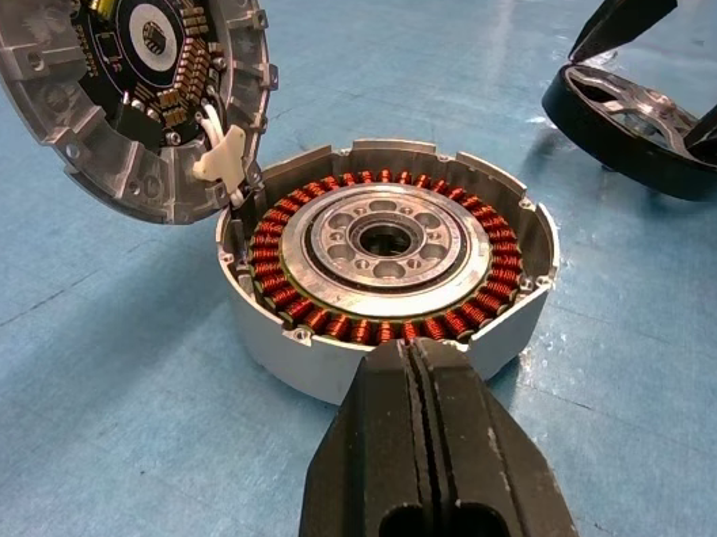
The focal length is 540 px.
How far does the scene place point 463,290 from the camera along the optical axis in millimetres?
139

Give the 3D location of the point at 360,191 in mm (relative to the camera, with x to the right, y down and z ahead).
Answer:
(1, -24, 171)

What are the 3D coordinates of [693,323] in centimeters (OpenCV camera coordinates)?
(11.0, 1.8, 17.4)

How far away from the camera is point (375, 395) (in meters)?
0.075

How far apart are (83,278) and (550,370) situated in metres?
0.151

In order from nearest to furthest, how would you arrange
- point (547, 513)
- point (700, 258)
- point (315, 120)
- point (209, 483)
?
point (547, 513)
point (209, 483)
point (700, 258)
point (315, 120)

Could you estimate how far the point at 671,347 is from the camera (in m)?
0.166

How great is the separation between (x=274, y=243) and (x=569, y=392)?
94 millimetres

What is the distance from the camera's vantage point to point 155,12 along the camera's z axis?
13.5 cm

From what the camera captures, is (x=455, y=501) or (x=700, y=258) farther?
(x=700, y=258)

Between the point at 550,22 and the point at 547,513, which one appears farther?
the point at 550,22

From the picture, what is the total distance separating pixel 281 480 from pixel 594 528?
7.5 cm

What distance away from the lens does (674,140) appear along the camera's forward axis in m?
0.214

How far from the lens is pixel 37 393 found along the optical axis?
144mm

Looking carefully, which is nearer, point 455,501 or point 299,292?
point 455,501

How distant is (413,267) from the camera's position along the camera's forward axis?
0.144m

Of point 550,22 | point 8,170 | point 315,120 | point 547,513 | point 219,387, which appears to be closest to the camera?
point 547,513

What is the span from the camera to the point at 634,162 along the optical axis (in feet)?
0.676

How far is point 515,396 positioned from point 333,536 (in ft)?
0.341

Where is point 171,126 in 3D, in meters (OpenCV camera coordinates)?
(-0.049, -0.037, 0.142)

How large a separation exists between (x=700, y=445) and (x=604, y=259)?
0.074 metres

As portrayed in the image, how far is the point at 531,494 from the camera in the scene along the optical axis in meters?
0.062

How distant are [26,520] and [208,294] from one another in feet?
0.256
